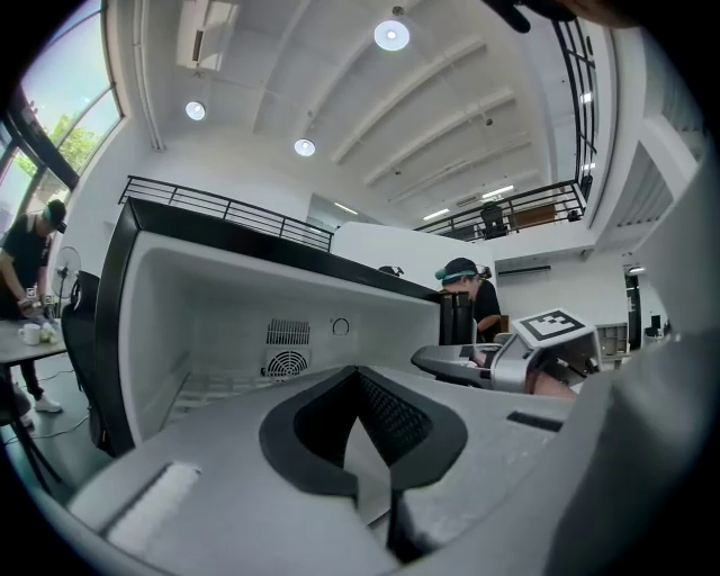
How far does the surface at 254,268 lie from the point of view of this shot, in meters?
I'd say 0.118 meters.
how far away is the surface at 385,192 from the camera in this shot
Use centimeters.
Somewhere near 600.2 centimeters.
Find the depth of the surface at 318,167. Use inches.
I'd estimate 176.2 inches.
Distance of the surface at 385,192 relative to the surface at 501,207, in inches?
Looks like 167.5 inches.
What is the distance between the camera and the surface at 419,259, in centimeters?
Around 243.8 centimeters.
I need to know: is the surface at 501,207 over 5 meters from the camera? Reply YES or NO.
NO
